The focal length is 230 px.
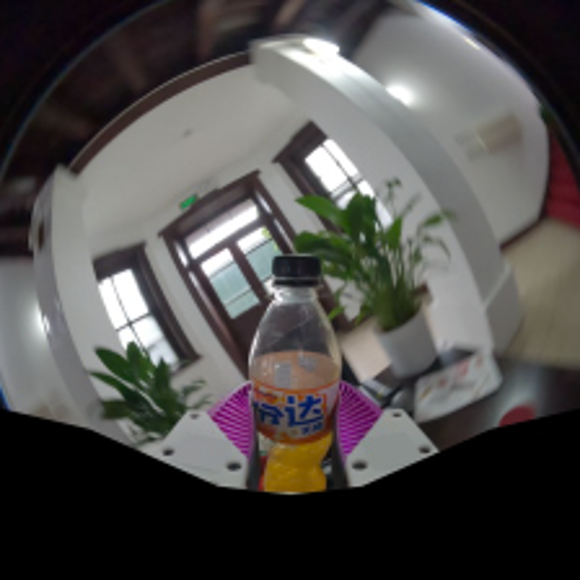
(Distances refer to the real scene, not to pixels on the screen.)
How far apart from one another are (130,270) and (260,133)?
3133 millimetres

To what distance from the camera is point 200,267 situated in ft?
11.96

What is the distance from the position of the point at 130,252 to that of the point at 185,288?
3.844ft

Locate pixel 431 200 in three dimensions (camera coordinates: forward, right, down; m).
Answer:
(0.929, 0.714, -0.451)

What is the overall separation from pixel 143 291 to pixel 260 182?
8.718ft

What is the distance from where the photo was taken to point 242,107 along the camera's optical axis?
2.08 m

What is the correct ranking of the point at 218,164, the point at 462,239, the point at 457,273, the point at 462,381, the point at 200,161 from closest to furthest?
1. the point at 462,381
2. the point at 462,239
3. the point at 457,273
4. the point at 200,161
5. the point at 218,164

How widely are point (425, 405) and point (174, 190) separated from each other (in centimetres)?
382.4

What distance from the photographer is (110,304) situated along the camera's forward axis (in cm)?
267.3

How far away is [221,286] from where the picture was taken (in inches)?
146.49

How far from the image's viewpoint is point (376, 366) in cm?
204.4

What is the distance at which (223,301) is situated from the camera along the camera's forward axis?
146.60 inches

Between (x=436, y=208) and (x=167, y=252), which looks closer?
(x=436, y=208)

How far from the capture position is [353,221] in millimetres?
483

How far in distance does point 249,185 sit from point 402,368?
11.905 feet

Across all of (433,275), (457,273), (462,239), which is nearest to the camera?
(462,239)

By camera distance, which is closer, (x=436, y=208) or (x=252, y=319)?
(x=436, y=208)

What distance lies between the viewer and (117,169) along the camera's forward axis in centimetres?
172.7

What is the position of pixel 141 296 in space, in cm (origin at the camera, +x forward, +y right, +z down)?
(323.0, -255.8, 13.1)

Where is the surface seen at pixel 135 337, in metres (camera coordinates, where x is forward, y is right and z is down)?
(2.865, -2.439, 0.770)

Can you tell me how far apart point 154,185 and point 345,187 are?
112.75 inches

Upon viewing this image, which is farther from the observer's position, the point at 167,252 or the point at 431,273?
the point at 167,252

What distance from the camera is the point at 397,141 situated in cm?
90.2
